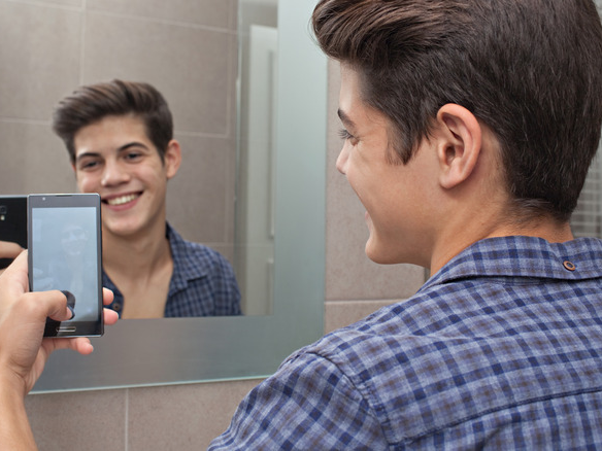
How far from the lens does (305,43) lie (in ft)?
3.33

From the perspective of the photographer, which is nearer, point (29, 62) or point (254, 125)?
point (29, 62)

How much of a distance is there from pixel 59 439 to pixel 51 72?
0.50m

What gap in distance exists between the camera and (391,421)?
39 centimetres

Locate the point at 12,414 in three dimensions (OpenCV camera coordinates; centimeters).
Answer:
(-27, 18, 57)

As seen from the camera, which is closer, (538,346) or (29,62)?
(538,346)

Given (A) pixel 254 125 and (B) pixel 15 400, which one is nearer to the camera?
(B) pixel 15 400

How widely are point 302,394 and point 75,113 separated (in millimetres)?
567

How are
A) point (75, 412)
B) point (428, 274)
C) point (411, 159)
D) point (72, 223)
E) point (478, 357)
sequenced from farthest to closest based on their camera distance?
point (428, 274) > point (75, 412) > point (72, 223) > point (411, 159) > point (478, 357)

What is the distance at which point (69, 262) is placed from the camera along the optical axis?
69cm

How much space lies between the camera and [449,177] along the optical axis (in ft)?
1.66

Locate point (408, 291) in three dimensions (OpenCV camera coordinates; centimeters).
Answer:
(19, 12, 111)

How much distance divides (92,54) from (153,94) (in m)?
0.10

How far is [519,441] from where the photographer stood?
1.30ft

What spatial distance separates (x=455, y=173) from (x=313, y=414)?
0.72ft

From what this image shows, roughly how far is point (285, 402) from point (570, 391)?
7.4 inches

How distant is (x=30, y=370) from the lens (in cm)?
66

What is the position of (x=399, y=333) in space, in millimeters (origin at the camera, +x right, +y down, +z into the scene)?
(68, 75, 434)

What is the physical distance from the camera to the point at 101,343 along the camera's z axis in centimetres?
85

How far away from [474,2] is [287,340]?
636mm

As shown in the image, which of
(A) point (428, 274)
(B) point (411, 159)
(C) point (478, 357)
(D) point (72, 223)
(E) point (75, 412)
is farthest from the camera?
(A) point (428, 274)

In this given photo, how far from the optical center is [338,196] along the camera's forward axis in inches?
41.1

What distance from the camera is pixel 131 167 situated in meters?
0.86
